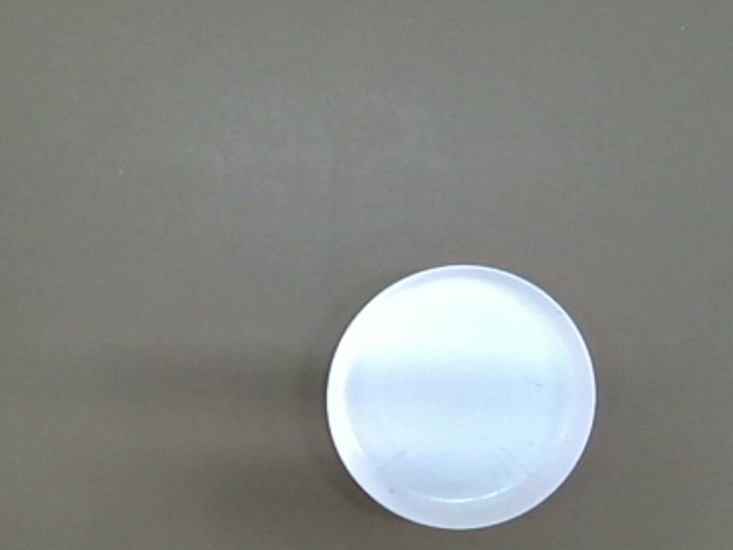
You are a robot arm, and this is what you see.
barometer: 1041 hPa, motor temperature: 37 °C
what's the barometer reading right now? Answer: the barometer reads 1041 hPa.
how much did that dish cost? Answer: i can't tell what it cost just from a photo.
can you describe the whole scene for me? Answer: a round white plate with a raised rim sits toward the lower right on a plain brownish-grey surface. the plate is empty and has a few faint marks on it. the rest of the surface is bare, with a soft shadow to the left of the plate.
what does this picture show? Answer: it shows an empty round white plate sitting on a plain brownish-grey surface.
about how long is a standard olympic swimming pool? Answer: 50 metres
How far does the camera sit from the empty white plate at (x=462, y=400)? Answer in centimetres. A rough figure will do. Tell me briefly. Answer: The depth is 54 cm.
